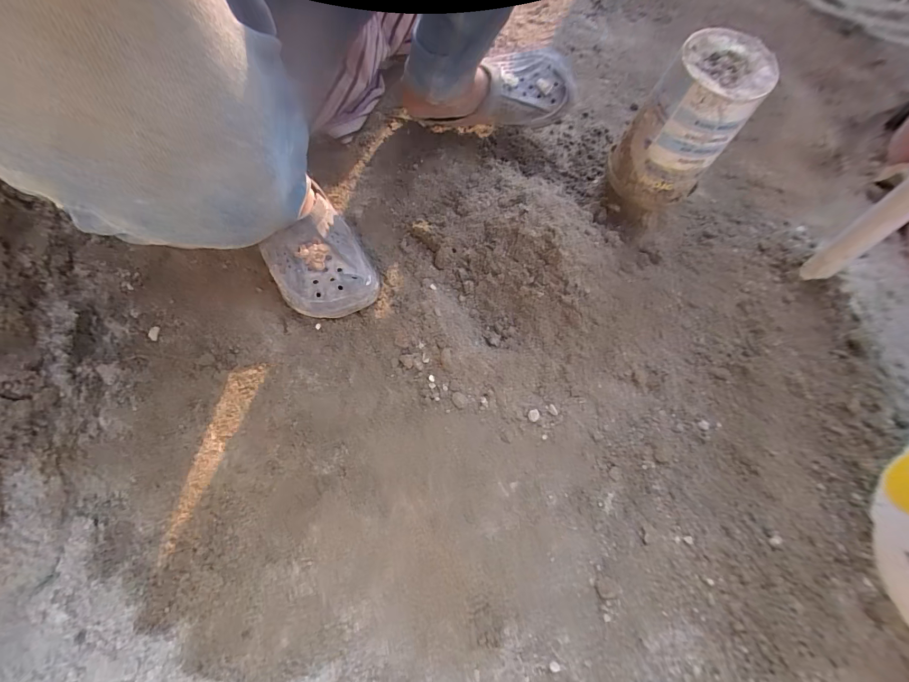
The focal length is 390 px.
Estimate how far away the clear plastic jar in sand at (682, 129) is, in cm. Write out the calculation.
Edge pixels: (751, 35), (622, 201)
Actual size: about 24.8 cm
Size in the image = sqrt((751 - 622)^2 + (201 - 35)^2) = 210 px
Distance = focal length * actual size / size in the image = 390 * 24.8 / 210 = 46.1 cm
